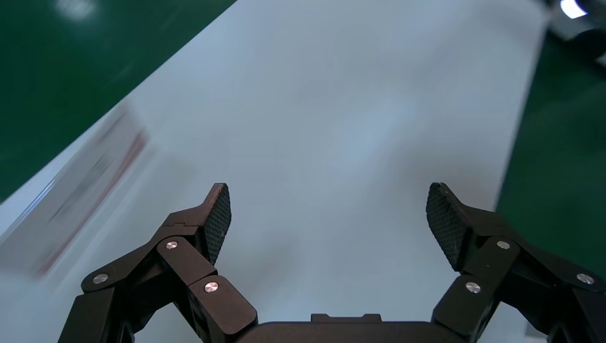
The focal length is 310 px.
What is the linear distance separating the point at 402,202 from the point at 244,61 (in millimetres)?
322

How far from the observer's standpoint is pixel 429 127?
0.519 metres

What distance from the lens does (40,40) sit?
17.73 inches

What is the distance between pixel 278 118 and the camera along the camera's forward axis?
455 millimetres

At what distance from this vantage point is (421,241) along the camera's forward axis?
43.4 centimetres

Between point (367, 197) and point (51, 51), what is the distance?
50.4cm

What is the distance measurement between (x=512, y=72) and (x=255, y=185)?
22.99 inches

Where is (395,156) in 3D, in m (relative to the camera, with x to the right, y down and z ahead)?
(0.141, -0.028, 0.478)

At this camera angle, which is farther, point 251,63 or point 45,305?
point 251,63

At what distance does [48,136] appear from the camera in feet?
1.348

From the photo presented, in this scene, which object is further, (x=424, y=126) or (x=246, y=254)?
(x=424, y=126)

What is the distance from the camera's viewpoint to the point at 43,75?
1.432 feet

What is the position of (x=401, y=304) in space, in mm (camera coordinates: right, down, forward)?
(124, 165, 395)

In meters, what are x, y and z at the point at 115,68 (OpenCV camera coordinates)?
(-0.283, -0.161, 0.463)

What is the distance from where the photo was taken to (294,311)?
360 millimetres

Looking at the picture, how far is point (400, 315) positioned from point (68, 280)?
38.2cm

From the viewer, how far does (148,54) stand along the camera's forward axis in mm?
485

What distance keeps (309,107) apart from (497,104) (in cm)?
37.8

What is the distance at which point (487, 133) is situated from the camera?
0.551 m

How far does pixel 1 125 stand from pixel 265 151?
0.341 metres
